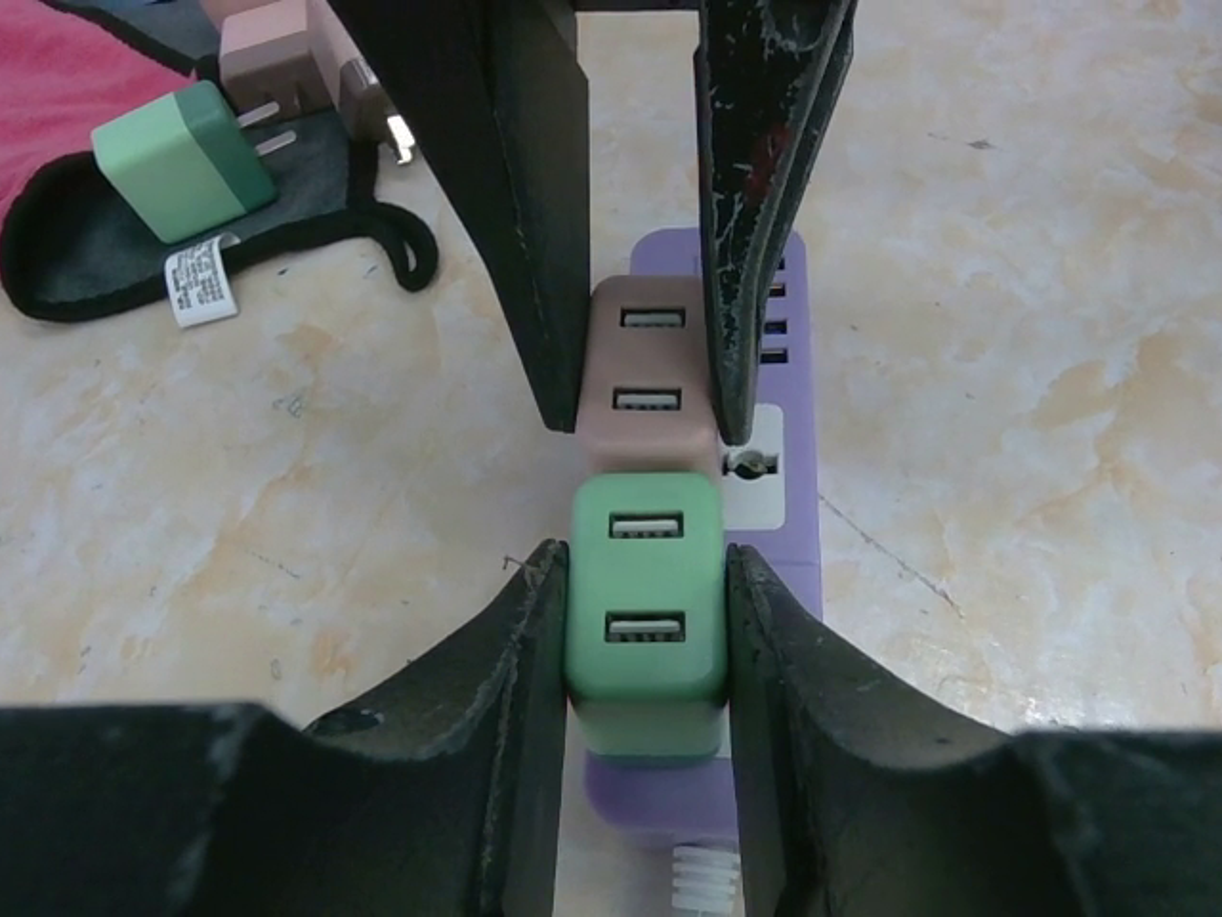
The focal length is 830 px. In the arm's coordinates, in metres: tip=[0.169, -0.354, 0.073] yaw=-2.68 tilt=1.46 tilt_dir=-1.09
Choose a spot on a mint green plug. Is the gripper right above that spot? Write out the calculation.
Mint green plug: at (644, 654)
Going straight down, the gripper lands at: (649, 565)
Gap right in the picture ≈ 0.002 m
Gap up in the picture ≈ -0.022 m
Picture right, in the arm's axes = (cos(yaw), sin(yaw)) = (cos(-2.68), sin(-2.68)) = (-0.895, -0.445)
Picture up, in the arm's axes = (-sin(yaw), cos(yaw)) = (0.445, -0.895)
Move = gap right * picture right + gap up * picture up = 0.002 * (-0.895, -0.445) + (-0.022) * (0.445, -0.895) = (-0.012, 0.019) m
New position = tip + move = (0.169, -0.354) + (-0.012, 0.019) = (0.157, -0.335) m
Distance to move = sqrt((-0.012)^2 + 0.019^2) = 0.022 m
Lined up (within 0.02 m)? 0.022 >= 0.02, so no
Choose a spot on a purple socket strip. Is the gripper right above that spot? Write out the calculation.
Purple socket strip: at (667, 803)
Going straight down, the gripper lands at: (649, 565)
Gap right in the picture ≈ -0.001 m
Gap up in the picture ≈ -0.035 m
Picture right, in the arm's axes = (cos(yaw), sin(yaw)) = (cos(-2.68), sin(-2.68)) = (-0.895, -0.445)
Picture up, in the arm's axes = (-sin(yaw), cos(yaw)) = (0.445, -0.895)
Move = gap right * picture right + gap up * picture up = -0.001 * (-0.895, -0.445) + (-0.035) * (0.445, -0.895) = (-0.015, 0.032) m
New position = tip + move = (0.169, -0.354) + (-0.015, 0.032) = (0.154, -0.322) m
Distance to move = sqrt((-0.015)^2 + 0.032^2) = 0.035 m
Lined up (within 0.02 m)? 0.035 >= 0.02, so no
